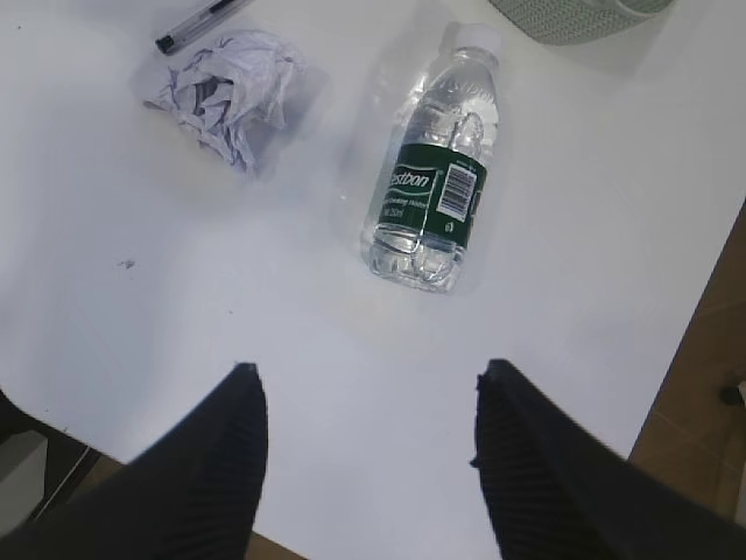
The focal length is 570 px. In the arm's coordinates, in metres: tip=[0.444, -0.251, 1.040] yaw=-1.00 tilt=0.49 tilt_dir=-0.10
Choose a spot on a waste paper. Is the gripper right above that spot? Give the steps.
Waste paper: at (227, 82)
Spot straight below the gripper: (235, 279)
Offset right in the picture ≈ -0.006 m
Offset up in the picture ≈ 0.112 m
Picture right, in the arm's axes = (cos(yaw), sin(yaw)) = (cos(-1.00), sin(-1.00)) = (0.540, -0.841)
Picture up, in the arm's axes = (-sin(yaw), cos(yaw)) = (0.841, 0.540)
Move = offset right × picture right + offset up × picture up = -0.006 × (0.540, -0.841) + 0.112 × (0.841, 0.540) = (0.091, 0.066) m
New position = tip + move = (0.444, -0.251) + (0.091, 0.066) = (0.535, -0.185) m
Length of the move = √(0.091² + 0.066²) = 0.112 m
Lined up (within 0.02 m)? 0.112 ≥ 0.02, so no
